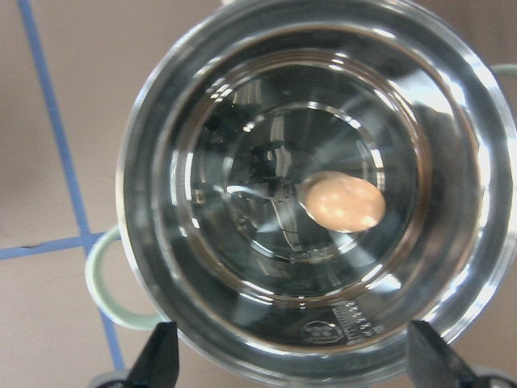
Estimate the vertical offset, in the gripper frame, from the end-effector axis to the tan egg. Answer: Estimate: 1.6 inches up.
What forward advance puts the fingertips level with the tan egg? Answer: Approximately 4.4 inches.
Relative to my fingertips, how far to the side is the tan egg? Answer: My estimate is 1.8 inches to the right.
